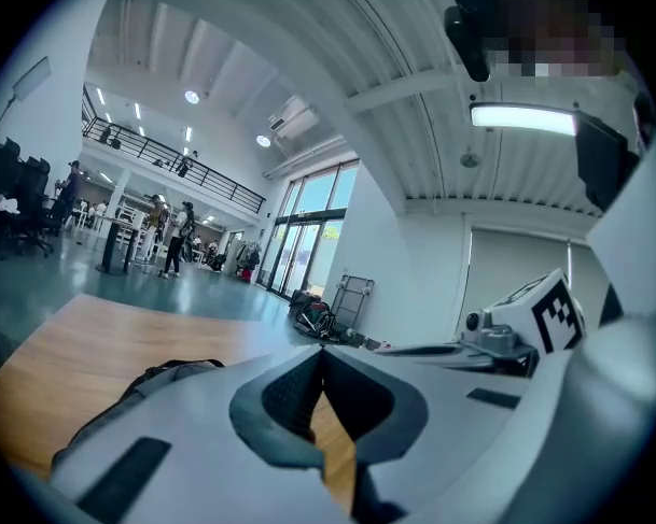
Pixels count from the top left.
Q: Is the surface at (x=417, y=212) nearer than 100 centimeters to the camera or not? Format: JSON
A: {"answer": false}
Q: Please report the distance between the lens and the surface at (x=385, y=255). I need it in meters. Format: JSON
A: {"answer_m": 2.775}
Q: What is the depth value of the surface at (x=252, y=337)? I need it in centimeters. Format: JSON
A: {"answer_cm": 75.7}
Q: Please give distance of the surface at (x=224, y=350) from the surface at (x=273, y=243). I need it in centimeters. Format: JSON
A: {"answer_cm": 535.0}
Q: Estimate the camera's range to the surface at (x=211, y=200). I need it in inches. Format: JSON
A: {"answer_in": 196.0}
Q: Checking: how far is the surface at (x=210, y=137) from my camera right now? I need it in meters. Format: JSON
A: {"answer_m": 4.207}
